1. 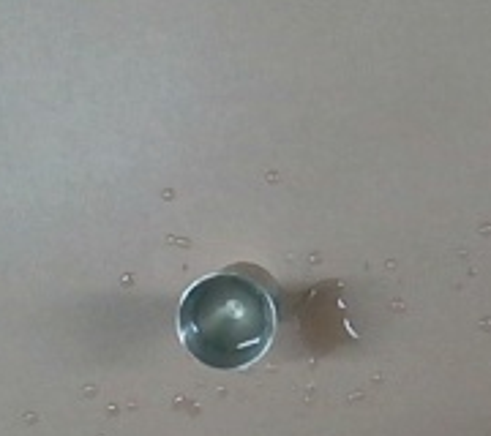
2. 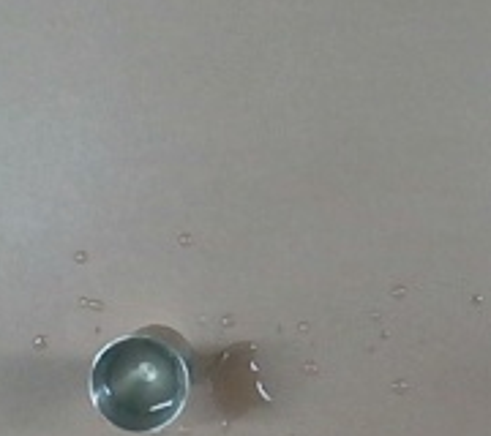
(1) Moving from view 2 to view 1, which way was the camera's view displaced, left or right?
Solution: left
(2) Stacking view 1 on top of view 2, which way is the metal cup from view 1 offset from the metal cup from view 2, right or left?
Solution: right
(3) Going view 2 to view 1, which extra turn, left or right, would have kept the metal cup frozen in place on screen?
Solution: right
